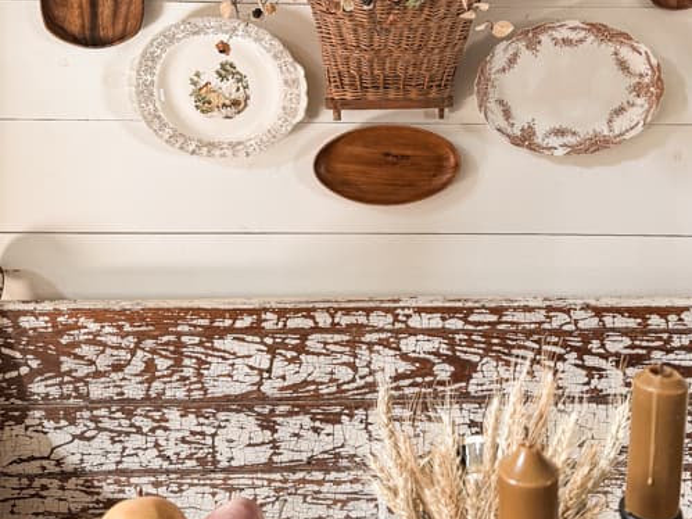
Q: Which is at less depth: the dried wheat bundle near (470, 485) or the decorative wall plate near (569, 88)?
A: dried wheat bundle
Q: the camera and the wicker wall basket near (393, 49) less than 0.9 m apart? (yes/no)
A: no
Q: The point at (495, 249): more than 1.2 m from the lens or not? (yes/no)
A: yes
